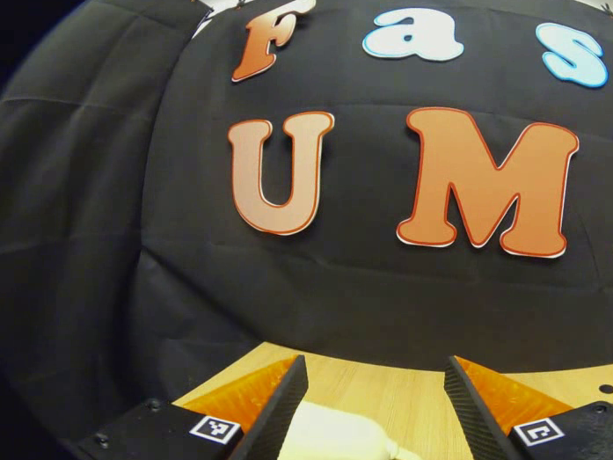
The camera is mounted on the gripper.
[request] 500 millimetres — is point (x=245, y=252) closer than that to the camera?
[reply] Nope
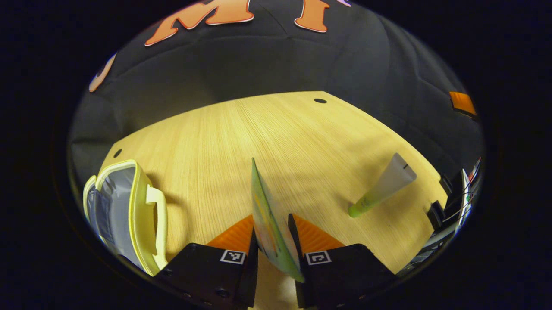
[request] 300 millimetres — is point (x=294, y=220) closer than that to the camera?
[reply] Yep
